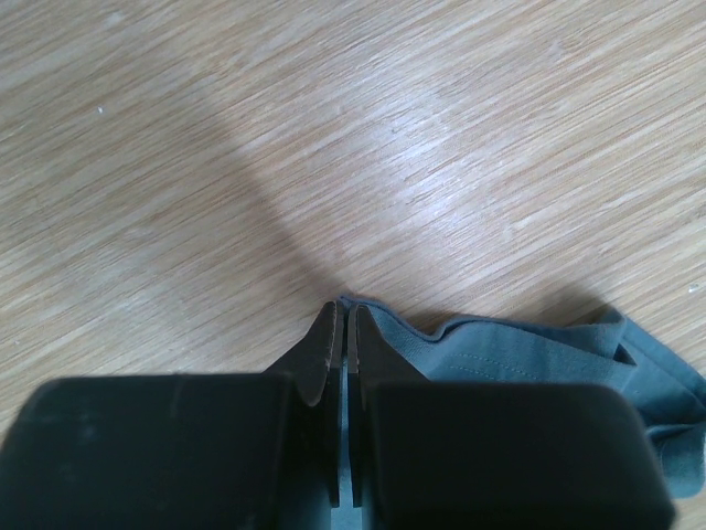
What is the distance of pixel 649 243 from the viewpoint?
0.171 m

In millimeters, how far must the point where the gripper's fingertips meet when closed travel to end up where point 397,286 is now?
22

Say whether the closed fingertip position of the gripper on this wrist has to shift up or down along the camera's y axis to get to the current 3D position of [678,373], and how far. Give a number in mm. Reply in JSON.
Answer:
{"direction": "down", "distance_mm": 32}

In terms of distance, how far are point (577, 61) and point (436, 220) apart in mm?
68

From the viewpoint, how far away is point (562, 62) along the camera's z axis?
138 mm

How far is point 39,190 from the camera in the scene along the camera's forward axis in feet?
0.404

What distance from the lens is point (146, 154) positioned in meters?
0.125

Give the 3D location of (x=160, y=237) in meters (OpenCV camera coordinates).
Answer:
(-0.061, -0.008, 0.135)

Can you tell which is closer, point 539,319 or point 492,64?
point 492,64

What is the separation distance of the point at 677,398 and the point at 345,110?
0.657 feet

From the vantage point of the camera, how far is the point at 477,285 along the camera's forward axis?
6.43 inches

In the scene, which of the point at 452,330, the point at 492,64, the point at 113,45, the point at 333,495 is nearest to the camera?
the point at 333,495

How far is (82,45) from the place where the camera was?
0.369 ft

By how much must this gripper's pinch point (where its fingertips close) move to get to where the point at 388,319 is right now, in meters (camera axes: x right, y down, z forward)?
(0.015, 0.002, 0.008)

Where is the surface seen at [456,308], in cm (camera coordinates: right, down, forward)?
(3.9, 1.7, 16.6)

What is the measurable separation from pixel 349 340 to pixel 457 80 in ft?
0.285

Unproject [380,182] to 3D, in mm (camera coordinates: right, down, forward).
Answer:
(8, -27, 141)

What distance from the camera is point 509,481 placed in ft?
0.099

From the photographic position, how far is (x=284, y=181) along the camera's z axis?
0.135m

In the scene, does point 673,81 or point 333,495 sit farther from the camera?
point 673,81

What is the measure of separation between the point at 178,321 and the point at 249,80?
0.268ft

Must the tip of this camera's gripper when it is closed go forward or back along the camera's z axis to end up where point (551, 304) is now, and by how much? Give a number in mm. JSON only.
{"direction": "forward", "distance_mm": 24}

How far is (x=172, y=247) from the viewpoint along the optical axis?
0.137 metres

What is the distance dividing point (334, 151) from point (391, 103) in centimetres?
2.3

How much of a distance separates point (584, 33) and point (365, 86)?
0.073 meters

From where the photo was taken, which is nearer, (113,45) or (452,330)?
(113,45)

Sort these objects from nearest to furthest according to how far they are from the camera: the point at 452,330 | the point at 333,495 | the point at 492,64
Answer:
the point at 333,495 → the point at 492,64 → the point at 452,330
